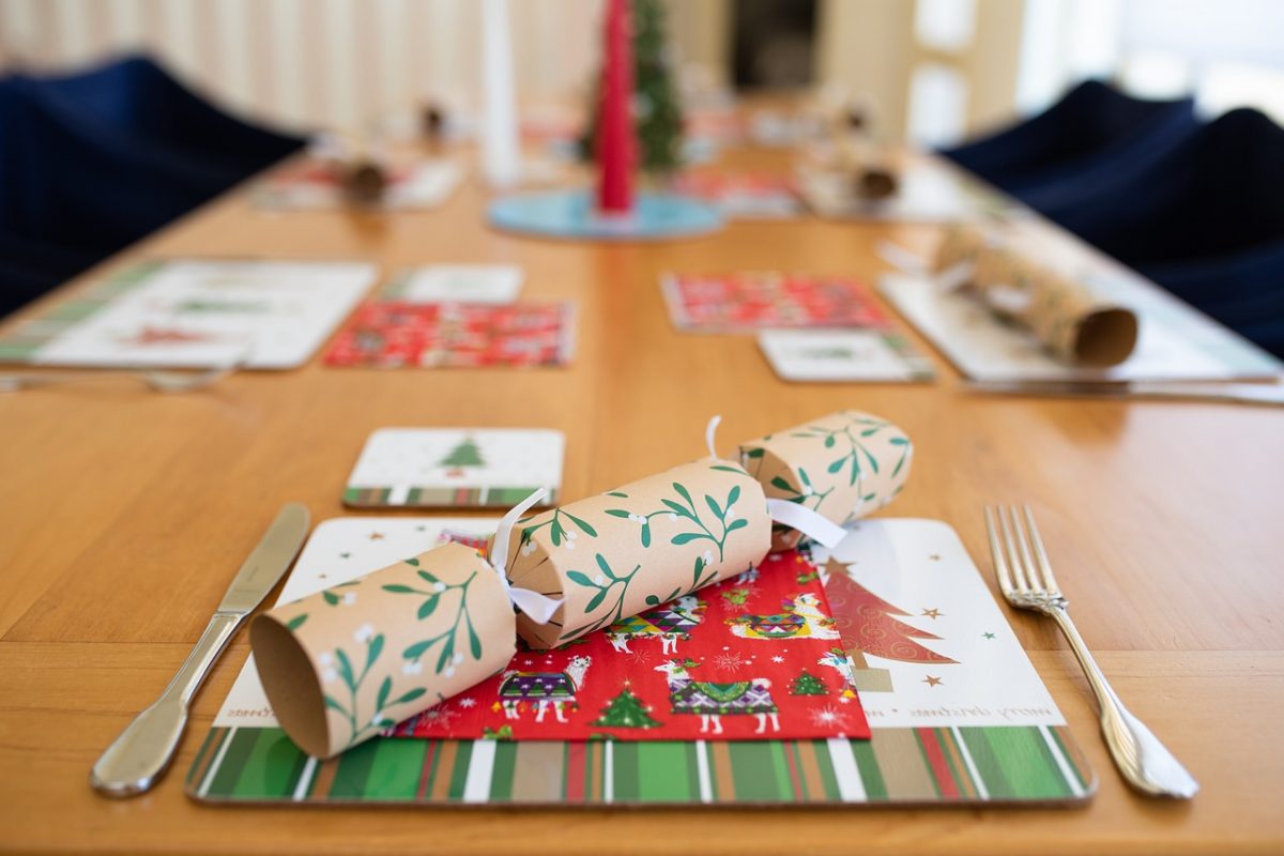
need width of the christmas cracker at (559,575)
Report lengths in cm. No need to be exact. 5 centimetres
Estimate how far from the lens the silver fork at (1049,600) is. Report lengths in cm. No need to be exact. 67 centimetres
